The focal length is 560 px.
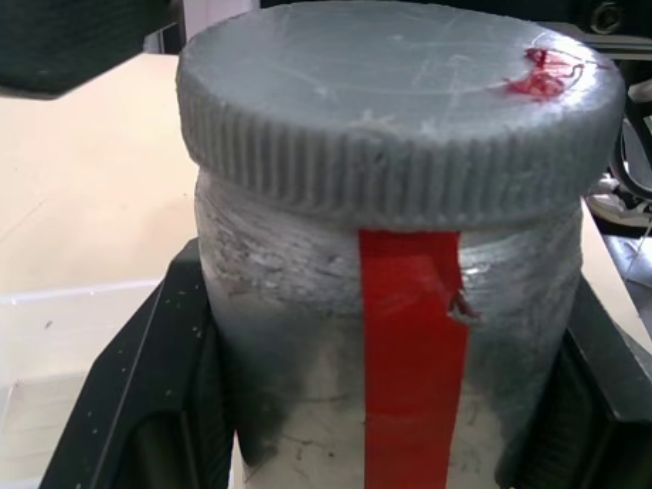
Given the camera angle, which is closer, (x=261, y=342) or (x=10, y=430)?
(x=261, y=342)

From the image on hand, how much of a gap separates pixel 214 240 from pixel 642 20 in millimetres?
75

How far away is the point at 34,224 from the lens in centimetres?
40.3

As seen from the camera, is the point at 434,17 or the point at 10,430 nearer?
the point at 434,17

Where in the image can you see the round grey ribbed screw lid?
(398,115)

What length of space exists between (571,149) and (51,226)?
0.414 m

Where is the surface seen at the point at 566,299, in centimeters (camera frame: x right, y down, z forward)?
(2.7, 0.6, 6.4)

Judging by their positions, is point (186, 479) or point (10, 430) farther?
point (10, 430)

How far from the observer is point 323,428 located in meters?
0.065

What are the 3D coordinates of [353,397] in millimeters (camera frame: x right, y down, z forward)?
(3, 16, 61)

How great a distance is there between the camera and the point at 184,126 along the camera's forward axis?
0.202 feet

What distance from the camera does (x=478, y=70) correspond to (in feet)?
0.200

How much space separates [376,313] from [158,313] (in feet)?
0.096

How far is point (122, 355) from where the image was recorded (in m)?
0.066

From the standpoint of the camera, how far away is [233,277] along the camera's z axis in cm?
6.2

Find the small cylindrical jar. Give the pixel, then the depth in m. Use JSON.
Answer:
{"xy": [390, 335], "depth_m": 0.057}

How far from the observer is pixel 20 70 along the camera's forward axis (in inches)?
2.57

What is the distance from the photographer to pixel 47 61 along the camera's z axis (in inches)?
2.66
